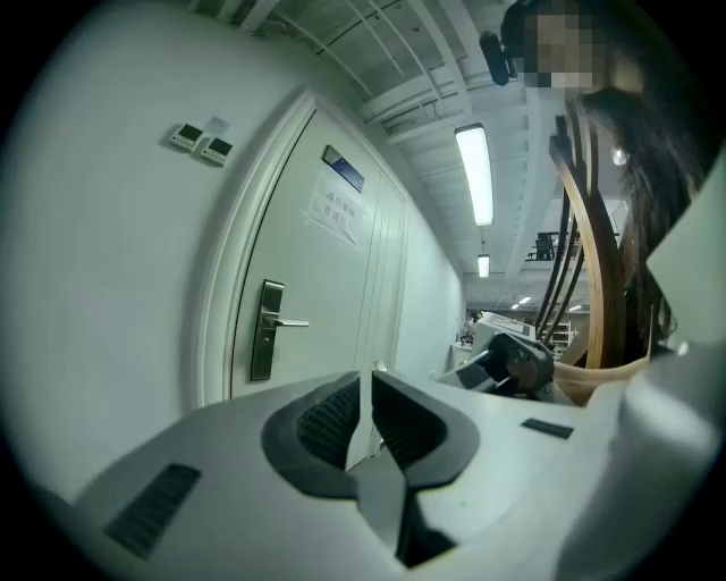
Q1. Looking at this photo, what's the depth of the ceiling light @ column 475, row 173? (in millimeters) Answer in JSON.
A1. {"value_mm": 1084}

Q2. Please tell me the depth of the point at column 239, row 252 as seen from the camera. (in millimeters) Answer in JSON.
A2. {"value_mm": 445}

Q3. At what distance from the camera does the point at column 511, row 279 appear? (in millimeters) Answer in JSON.
A3. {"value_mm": 3487}

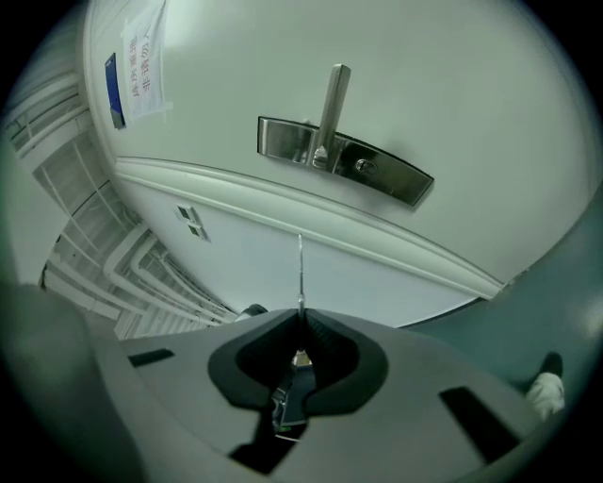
Q4. Looking at this photo, what's the depth of the lock @ column 377, row 175? (in millimeters) Answer in JSON.
A4. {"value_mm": 226}

Q5. Please tell me the depth of the point at column 245, row 259 as seen from the camera. (in millimeters) Answer in JSON.
A5. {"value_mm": 640}

Q6. At what distance from the camera does the point at column 180, row 269 appear? (in millimeters) Answer in JSON.
A6. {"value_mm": 1467}

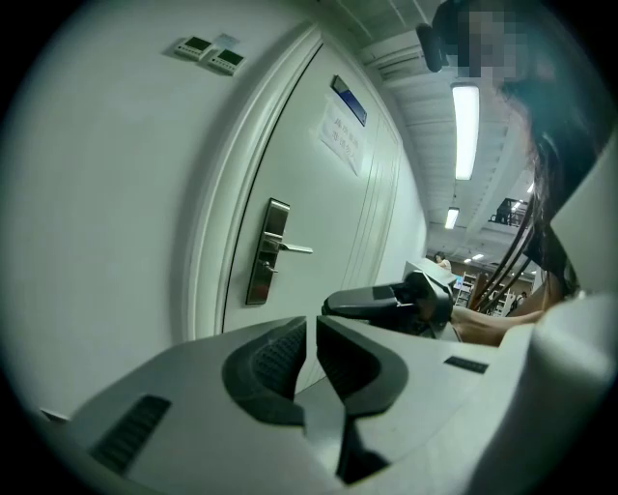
Q7. Looking at this photo, what's the depth of the point at column 328, row 245? (in millimeters) Answer in JSON.
A7. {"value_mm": 641}

Q8. Please tell me the depth of the lock @ column 266, row 253 as seen from the camera. (in millimeters) Answer in JSON.
A8. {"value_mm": 432}

Q9. At what distance from the camera does the point at column 361, row 206 appear? (in millimeters) Answer in JSON.
A9. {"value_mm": 763}

